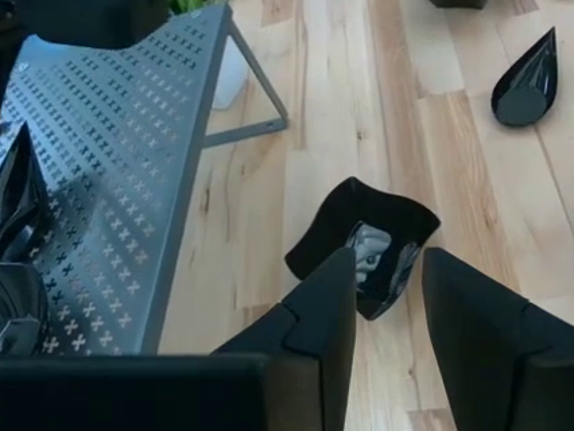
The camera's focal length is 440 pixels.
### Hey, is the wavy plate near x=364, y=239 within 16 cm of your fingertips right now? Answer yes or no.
no

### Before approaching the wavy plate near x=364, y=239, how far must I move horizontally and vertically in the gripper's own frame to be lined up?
left by 0.1 cm / down by 9.2 cm

